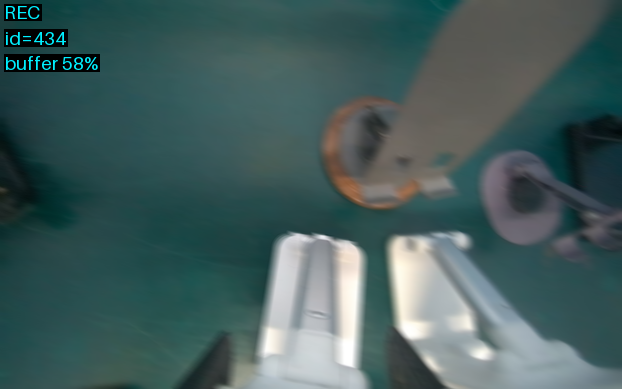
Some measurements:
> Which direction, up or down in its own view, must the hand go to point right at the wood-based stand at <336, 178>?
up
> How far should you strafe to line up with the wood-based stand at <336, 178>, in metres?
right: 0.028 metres
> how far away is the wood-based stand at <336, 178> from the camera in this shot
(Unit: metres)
0.184 metres
